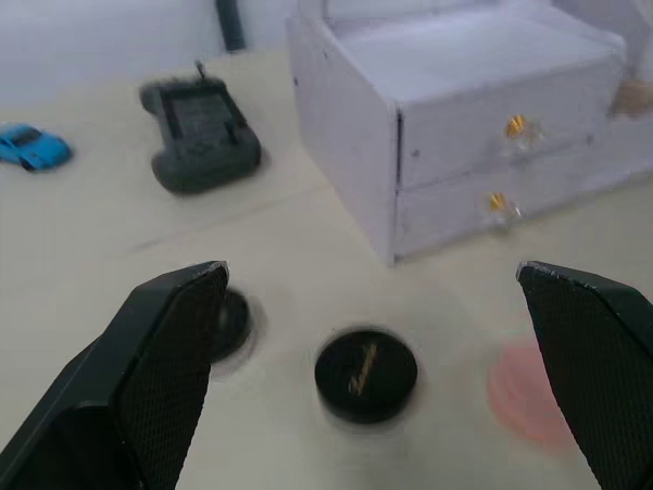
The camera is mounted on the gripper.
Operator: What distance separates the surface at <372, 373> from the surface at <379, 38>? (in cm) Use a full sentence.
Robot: Between the surface at <372, 373> and the surface at <379, 38>, the distance is 23.6 cm.
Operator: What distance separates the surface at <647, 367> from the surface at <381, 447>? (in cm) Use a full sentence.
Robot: Between the surface at <647, 367> and the surface at <381, 447>, the distance is 18.3 cm.
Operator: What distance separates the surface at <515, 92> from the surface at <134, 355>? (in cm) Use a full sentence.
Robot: Between the surface at <515, 92> and the surface at <134, 355>, the distance is 24.6 cm.
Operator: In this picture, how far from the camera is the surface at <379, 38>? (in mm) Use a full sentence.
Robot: In this image, the depth of the surface at <379, 38> is roughly 312 mm.
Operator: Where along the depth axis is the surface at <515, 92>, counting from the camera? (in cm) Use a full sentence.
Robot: From the lens, the surface at <515, 92> is about 23.9 cm away.
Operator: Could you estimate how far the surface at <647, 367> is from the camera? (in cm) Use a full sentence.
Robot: From the lens, the surface at <647, 367> is about 6.0 cm away.
